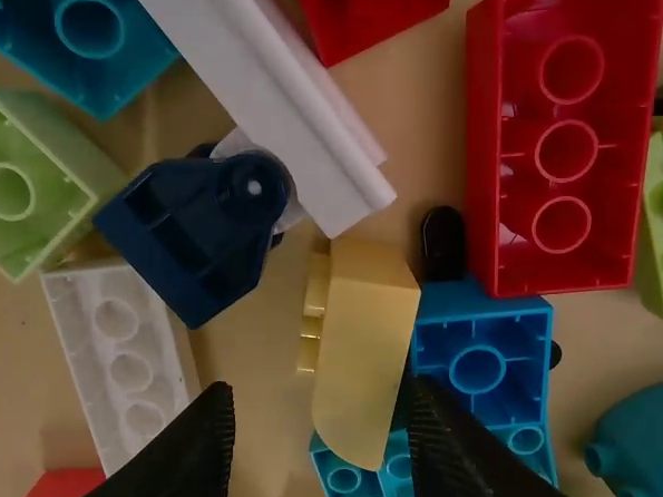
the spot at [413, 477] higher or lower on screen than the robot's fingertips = lower
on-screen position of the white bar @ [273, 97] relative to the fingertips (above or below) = above
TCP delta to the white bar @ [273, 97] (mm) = left 8; up 62; forward 13
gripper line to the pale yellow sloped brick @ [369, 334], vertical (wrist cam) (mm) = up 10
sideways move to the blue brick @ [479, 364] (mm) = right 42
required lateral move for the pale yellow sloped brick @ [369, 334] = right
